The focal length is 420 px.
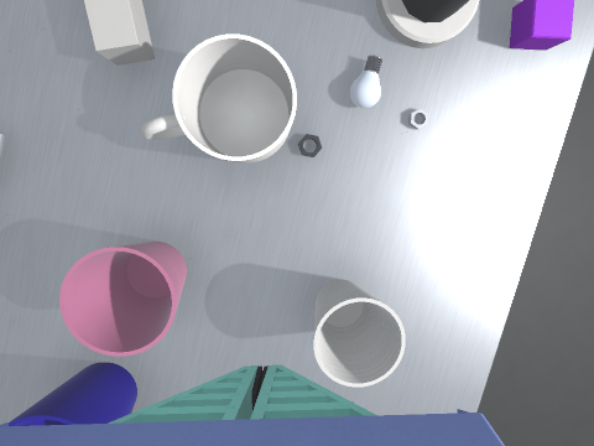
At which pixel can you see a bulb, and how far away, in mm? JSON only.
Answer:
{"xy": [368, 84], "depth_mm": 359}

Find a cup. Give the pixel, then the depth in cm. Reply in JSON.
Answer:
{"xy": [355, 335], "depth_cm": 38.9}

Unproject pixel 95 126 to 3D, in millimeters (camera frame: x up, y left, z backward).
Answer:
(86, 179, -378)

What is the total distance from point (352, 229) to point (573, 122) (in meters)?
1.239

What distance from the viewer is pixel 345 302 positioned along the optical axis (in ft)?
1.026

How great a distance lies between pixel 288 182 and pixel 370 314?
0.144m

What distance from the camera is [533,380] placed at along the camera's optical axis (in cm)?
138.5

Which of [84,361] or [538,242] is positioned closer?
[84,361]

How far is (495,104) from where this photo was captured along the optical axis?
394mm

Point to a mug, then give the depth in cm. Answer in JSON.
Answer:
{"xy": [230, 99], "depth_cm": 37.7}

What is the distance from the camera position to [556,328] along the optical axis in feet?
4.480

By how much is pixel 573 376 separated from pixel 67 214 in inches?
63.41

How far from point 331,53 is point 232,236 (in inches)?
7.51

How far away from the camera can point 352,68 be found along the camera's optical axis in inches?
15.08

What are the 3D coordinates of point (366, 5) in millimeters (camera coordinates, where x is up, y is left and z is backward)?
(197, -63, -377)

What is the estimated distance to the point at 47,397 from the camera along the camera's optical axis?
1.089ft

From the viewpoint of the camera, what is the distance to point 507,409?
139.2cm

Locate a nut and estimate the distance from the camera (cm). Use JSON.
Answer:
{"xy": [317, 143], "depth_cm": 38.0}

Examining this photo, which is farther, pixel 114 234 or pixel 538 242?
pixel 538 242

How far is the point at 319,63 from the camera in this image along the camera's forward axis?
1.250ft
